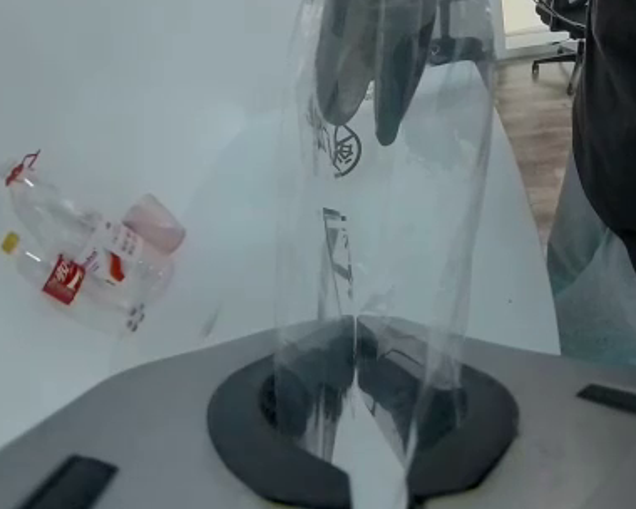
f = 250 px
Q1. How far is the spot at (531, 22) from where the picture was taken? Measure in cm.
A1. The range from the camera to the spot at (531, 22) is 114.6 cm.

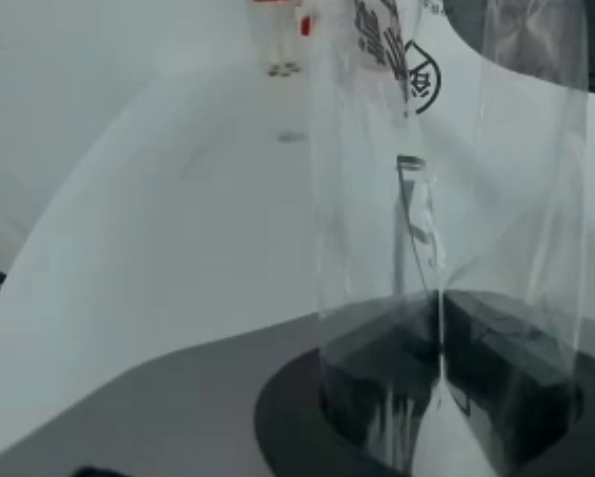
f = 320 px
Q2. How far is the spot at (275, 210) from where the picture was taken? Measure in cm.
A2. The range from the camera to the spot at (275, 210) is 29.3 cm.

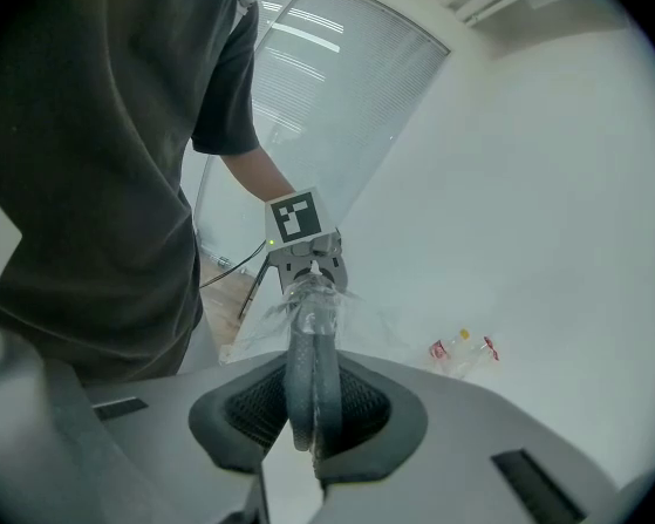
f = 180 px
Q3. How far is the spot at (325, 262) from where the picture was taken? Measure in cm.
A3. The range from the camera to the spot at (325, 262) is 25.2 cm.

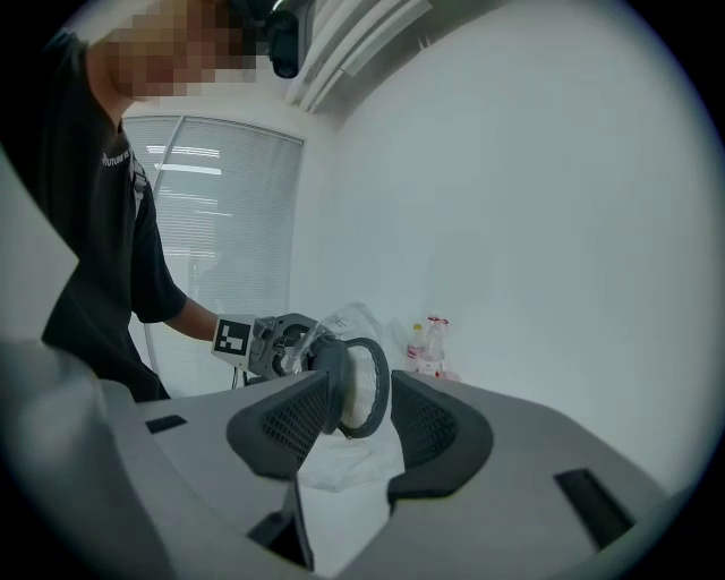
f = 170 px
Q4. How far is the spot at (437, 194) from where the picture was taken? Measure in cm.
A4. The range from the camera to the spot at (437, 194) is 56.1 cm.

